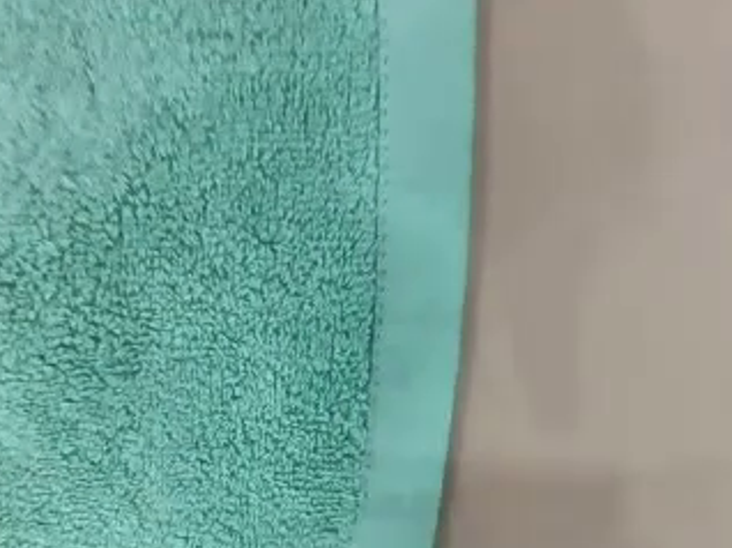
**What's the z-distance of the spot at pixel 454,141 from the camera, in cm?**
16 centimetres

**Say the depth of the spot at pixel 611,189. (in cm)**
16 centimetres

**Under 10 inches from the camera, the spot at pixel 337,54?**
yes

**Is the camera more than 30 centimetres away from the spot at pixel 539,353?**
no

